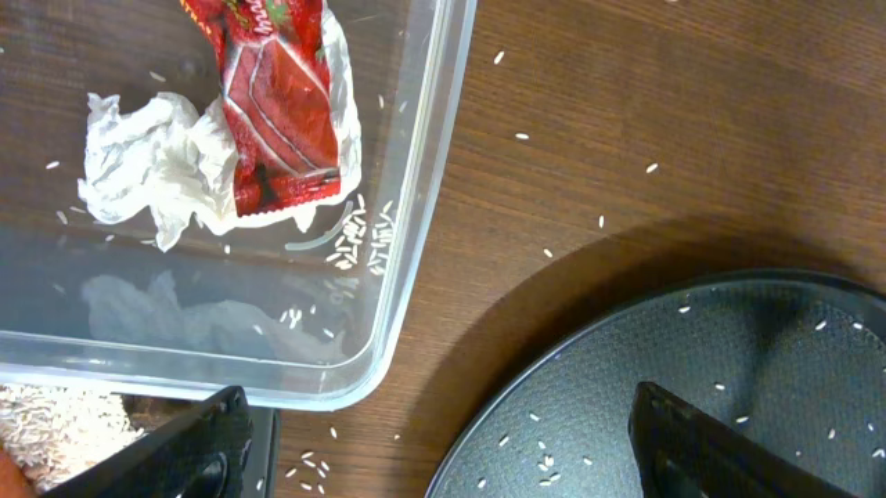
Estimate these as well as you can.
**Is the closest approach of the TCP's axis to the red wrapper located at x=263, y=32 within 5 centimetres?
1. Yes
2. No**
2

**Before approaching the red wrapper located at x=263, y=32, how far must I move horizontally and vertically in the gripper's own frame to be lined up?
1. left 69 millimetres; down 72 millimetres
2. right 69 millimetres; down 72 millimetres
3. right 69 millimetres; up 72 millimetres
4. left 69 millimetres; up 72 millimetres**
4

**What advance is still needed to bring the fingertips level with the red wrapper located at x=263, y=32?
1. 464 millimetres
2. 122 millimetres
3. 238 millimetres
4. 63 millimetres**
2

